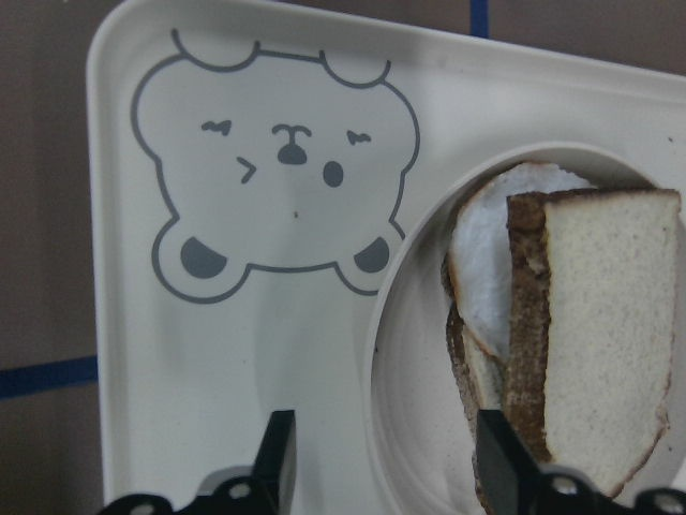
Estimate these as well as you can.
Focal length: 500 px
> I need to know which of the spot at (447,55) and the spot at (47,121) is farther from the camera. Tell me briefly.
The spot at (447,55).
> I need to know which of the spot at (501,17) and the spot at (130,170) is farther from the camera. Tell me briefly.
The spot at (501,17).
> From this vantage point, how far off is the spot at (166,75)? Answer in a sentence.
The spot at (166,75) sits about 18.0 cm away.
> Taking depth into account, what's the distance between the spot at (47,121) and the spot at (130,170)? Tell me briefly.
Straight line: 3.1 cm.
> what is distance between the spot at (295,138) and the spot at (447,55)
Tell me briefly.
7.5 cm
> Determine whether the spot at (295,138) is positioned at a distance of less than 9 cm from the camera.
No
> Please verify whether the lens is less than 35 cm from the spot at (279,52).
Yes
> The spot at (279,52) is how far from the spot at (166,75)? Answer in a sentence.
I get 4.3 cm.
